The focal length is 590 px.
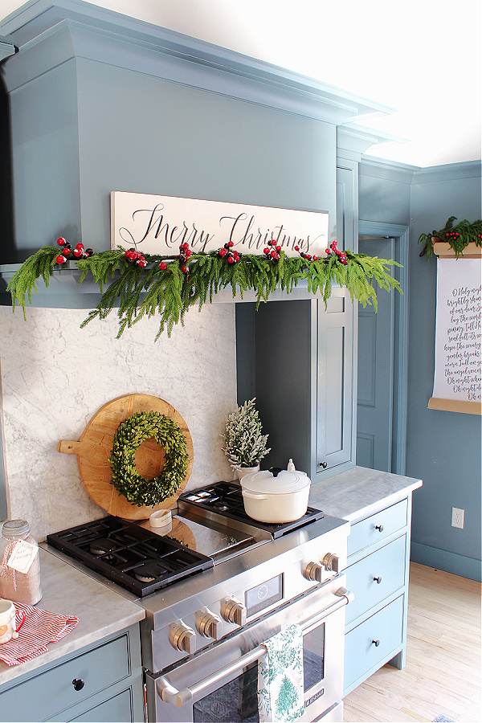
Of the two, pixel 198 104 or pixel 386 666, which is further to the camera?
pixel 386 666

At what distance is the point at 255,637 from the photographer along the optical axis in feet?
6.11

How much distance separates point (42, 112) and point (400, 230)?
2.44 meters

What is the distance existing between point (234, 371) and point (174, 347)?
14.8 inches

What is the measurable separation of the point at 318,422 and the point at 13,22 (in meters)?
1.83

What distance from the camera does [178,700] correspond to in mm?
1556

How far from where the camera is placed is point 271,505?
207cm

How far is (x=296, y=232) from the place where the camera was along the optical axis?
2.20 metres

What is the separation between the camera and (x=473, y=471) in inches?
140

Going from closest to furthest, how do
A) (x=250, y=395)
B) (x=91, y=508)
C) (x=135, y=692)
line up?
1. (x=135, y=692)
2. (x=91, y=508)
3. (x=250, y=395)

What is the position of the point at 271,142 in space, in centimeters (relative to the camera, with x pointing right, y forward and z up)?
(11, 209, 78)

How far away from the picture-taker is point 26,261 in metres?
1.60

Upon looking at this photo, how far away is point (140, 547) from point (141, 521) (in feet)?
0.87

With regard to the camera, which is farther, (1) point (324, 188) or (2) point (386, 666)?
(2) point (386, 666)

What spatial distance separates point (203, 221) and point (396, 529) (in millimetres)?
1615

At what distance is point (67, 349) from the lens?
2031mm

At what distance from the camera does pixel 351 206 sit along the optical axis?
272cm

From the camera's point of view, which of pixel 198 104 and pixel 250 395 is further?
pixel 250 395

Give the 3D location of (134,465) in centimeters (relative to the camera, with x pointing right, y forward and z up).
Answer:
(-38, 209, -37)

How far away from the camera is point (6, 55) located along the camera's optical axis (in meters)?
1.67

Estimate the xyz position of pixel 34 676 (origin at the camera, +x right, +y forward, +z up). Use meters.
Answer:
(-0.50, 1.41, -0.76)

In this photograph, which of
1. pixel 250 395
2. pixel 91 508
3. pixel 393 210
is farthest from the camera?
pixel 393 210

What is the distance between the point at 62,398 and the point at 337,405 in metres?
1.27
